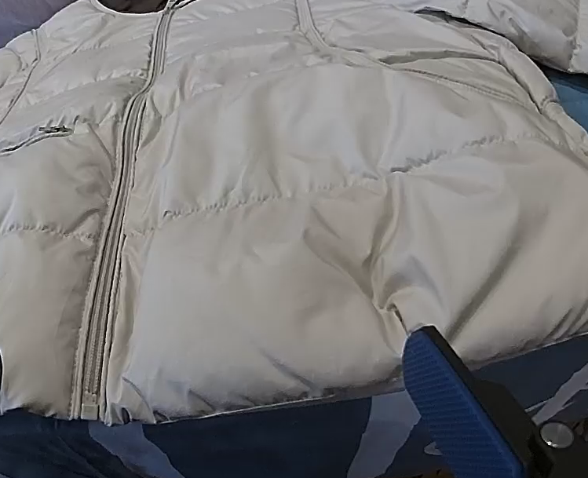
At what distance from the camera does the spot at x=392, y=64 appear in centimeters? Round it. Write numbers in words.
Twenty-nine centimetres.

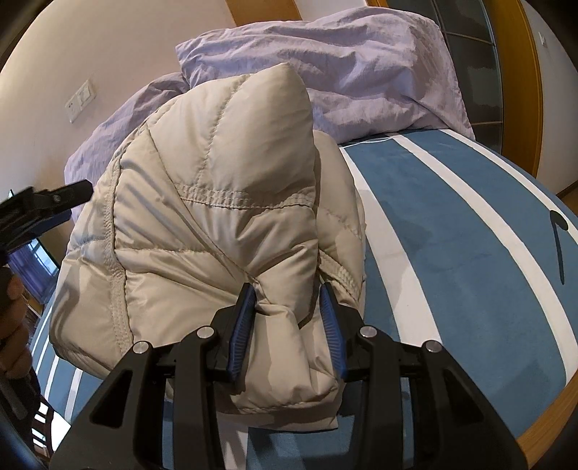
At what distance from the camera does the jacket near x=217, y=203 appear in centimeters? Round it. Write numbers in words.
Eleven centimetres.

